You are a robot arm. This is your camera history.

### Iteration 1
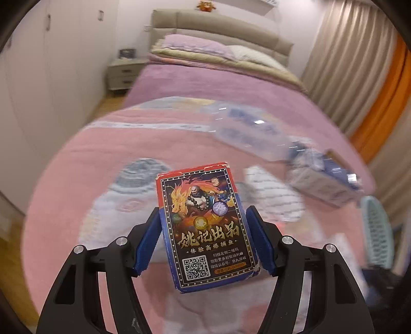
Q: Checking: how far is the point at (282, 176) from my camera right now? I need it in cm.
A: 22.2

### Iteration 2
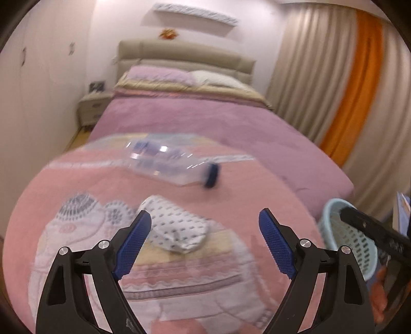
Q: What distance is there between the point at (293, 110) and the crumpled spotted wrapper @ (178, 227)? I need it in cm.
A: 231.9
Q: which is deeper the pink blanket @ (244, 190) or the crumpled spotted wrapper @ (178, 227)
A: pink blanket
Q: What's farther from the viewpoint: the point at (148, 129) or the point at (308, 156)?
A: point at (308, 156)
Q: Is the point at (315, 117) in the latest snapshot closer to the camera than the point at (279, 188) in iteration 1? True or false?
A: False
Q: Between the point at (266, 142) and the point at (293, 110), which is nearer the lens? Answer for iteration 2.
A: point at (266, 142)
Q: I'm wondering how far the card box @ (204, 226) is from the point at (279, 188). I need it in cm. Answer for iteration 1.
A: 12.7
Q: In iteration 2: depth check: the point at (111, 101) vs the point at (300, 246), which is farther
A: point at (111, 101)
